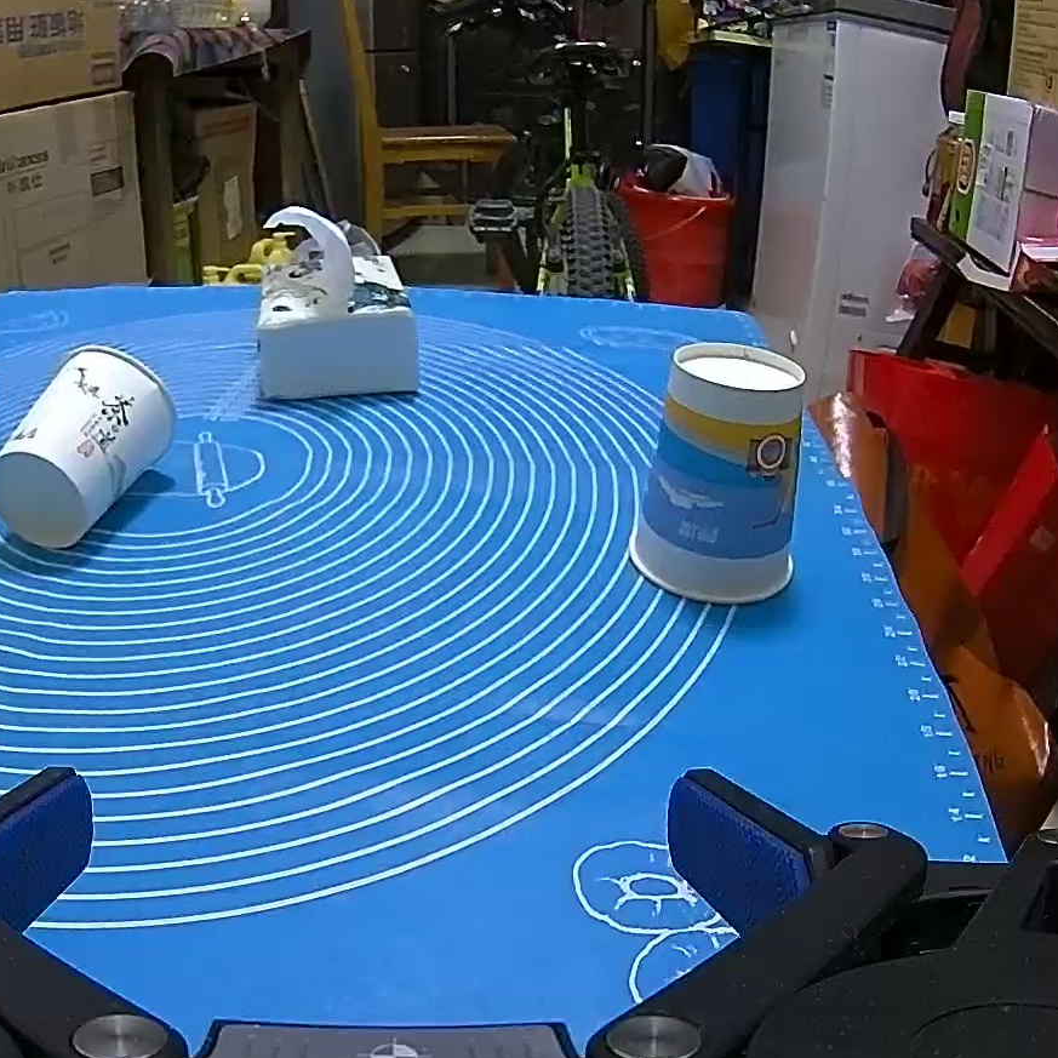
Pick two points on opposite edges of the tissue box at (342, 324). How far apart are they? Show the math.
Real size ≈ 8.6 cm
Edge pixels: (259, 330), (415, 320)
Apparent size = √((415 − 259)² + (330 − 320)²) = 156 px
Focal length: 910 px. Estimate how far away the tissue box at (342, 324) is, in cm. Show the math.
Distance from the camera = focal length × real size / apparent size = 910 × 8.6 / 156 = 50.2 cm
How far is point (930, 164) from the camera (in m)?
1.164
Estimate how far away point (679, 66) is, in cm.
219.8
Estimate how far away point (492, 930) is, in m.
0.212
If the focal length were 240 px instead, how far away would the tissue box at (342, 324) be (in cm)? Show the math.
Distance from the camera = focal length × real size / apparent size = 240 × 8.6 / 156 = 13.2 cm
